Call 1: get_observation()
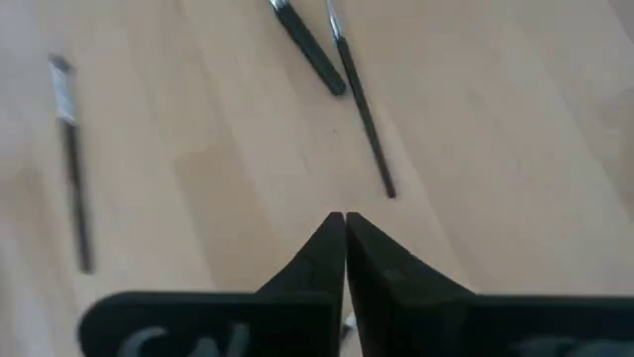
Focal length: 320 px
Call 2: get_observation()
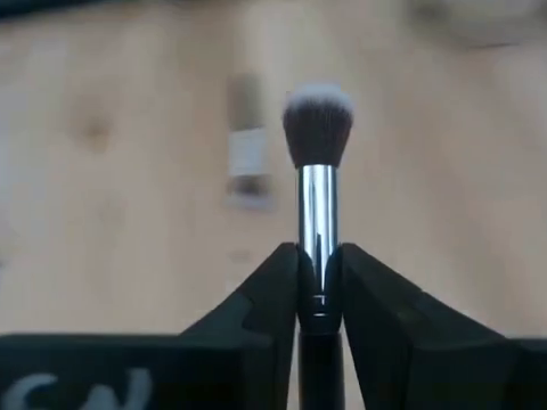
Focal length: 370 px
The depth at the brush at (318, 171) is 100 mm.
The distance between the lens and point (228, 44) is 388 mm.
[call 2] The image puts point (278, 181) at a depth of 305 mm.
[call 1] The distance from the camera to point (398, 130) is 193 mm.
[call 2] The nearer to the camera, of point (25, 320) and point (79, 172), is point (25, 320).
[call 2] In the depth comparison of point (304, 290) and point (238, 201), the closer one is point (304, 290).
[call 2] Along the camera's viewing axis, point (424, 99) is 337 mm out.
